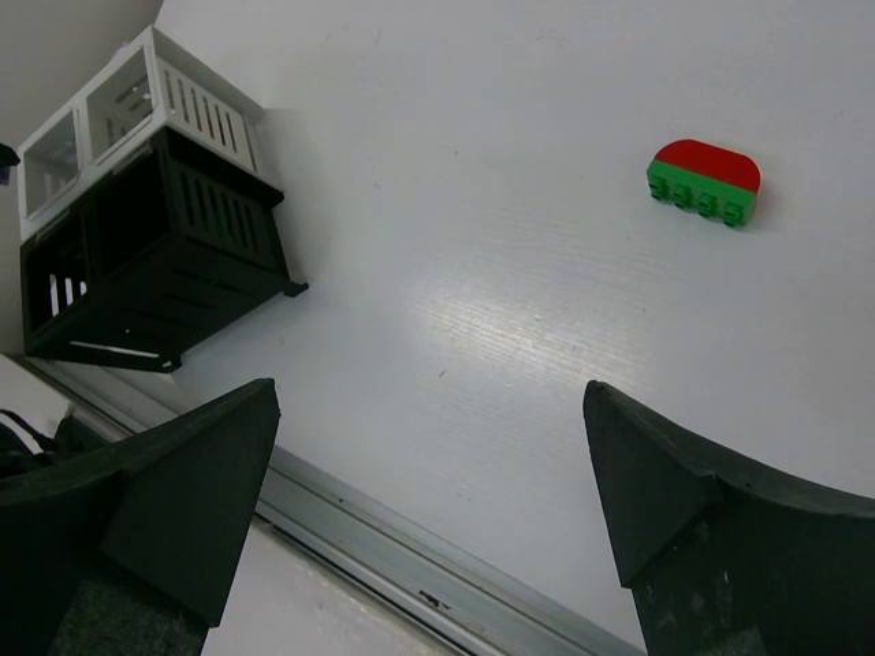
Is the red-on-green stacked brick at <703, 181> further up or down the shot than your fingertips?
up
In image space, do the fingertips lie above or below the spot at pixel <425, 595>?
above
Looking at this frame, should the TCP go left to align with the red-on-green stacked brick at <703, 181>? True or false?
false
